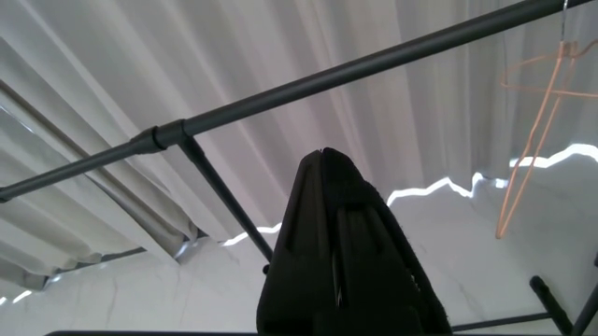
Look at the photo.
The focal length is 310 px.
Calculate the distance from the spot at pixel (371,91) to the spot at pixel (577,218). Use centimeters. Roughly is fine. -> 99 cm
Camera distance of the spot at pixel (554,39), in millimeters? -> 990 mm
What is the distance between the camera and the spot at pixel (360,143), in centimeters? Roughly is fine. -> 132 cm
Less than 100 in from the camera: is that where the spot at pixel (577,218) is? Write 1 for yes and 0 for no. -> 1
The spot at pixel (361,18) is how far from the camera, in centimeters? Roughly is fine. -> 97 cm
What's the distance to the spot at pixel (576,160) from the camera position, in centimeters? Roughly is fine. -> 138 cm
